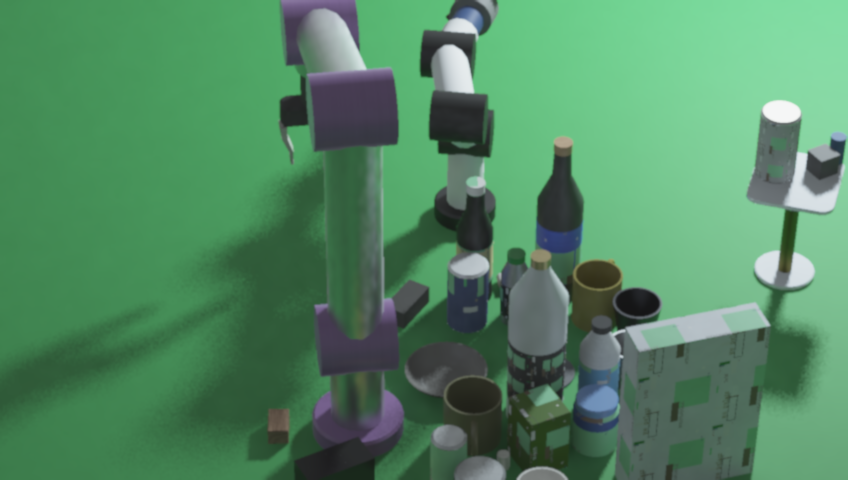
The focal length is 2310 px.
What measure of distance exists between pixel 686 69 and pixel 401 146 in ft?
1.926

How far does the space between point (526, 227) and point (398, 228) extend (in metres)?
0.219

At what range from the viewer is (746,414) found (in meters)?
3.393

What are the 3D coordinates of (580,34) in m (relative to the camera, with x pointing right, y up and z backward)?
(0.300, 0.394, -4.418)

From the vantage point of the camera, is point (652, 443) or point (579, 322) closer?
point (652, 443)

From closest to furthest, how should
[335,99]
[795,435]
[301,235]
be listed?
[335,99] < [795,435] < [301,235]

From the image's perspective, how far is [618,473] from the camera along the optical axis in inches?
135.88

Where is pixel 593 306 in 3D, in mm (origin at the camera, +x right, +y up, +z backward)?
(272, -107, -3694)

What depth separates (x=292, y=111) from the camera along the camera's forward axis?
3.711 metres

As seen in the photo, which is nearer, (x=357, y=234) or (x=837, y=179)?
(x=357, y=234)

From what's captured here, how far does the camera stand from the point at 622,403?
132.66 inches

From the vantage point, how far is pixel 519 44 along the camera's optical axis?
4.391 metres

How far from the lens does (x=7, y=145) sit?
4131 millimetres

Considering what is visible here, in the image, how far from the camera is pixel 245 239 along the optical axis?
12.857 ft

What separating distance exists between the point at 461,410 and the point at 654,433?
0.340 m

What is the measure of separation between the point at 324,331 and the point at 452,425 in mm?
232

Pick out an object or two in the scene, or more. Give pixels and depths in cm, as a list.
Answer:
- bottle (537,330): 341.9 cm
- can (467,292): 366.8 cm

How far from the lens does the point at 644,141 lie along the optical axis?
4144 millimetres
